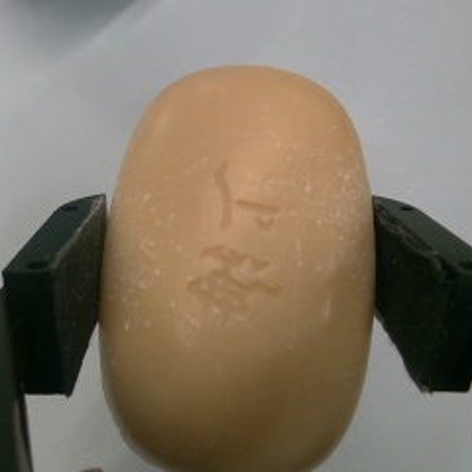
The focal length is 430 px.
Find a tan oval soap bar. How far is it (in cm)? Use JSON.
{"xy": [238, 262], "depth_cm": 7.5}
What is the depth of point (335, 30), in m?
0.211
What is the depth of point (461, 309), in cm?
7.1
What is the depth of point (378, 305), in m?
0.095
